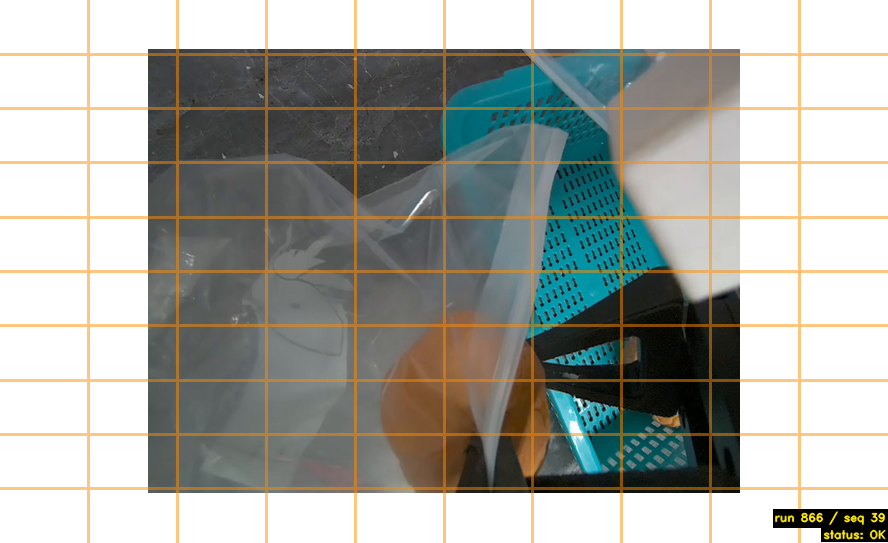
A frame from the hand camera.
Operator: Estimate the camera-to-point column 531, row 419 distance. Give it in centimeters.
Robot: 9.4 cm.
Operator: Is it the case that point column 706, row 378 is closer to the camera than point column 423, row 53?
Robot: Yes.
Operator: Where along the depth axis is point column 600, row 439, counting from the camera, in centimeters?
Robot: 29.9 cm.
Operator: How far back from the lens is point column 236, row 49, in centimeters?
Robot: 30.4 cm.
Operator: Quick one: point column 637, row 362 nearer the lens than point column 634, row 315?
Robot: No.
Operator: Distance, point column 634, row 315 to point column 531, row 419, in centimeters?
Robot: 4.9 cm.
